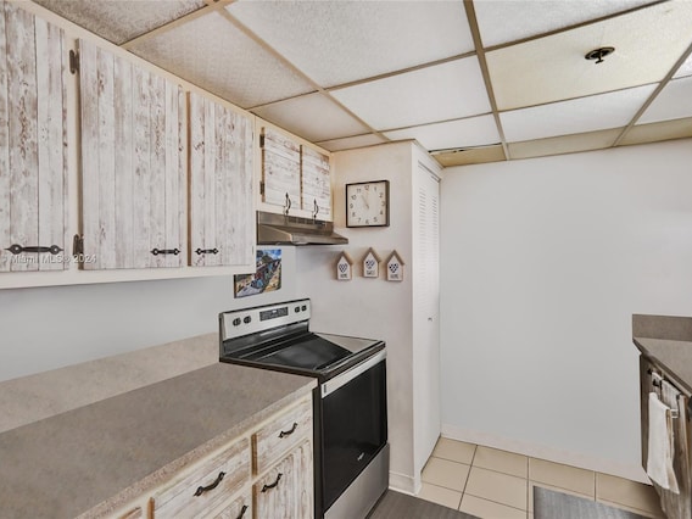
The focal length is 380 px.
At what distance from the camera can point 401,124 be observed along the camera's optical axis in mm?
2272

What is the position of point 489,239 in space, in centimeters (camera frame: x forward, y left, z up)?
(320, -119, 17)

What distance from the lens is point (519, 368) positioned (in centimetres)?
311

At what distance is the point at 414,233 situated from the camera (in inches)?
103

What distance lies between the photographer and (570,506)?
246 centimetres

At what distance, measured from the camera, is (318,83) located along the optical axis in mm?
1715

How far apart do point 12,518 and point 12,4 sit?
1299 mm

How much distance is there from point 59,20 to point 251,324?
5.37 ft

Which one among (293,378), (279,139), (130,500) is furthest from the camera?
(279,139)

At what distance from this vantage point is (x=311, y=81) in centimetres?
169

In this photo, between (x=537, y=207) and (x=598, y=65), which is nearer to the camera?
(x=598, y=65)

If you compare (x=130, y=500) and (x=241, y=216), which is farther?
(x=241, y=216)

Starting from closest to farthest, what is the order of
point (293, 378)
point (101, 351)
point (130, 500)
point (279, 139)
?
point (130, 500) → point (101, 351) → point (293, 378) → point (279, 139)

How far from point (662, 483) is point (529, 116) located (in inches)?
74.8

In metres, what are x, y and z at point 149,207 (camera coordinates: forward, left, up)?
(1.37, 0.73, 0.19)

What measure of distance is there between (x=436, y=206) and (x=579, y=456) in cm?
220

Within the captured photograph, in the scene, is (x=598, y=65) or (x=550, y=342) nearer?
(x=598, y=65)

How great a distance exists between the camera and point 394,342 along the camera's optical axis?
263 cm

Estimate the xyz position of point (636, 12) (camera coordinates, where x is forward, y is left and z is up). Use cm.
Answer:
(124, -92, 79)

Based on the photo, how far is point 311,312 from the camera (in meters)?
2.89

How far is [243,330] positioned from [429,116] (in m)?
1.63

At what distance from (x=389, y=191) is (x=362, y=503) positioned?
1955mm

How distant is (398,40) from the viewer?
139 centimetres
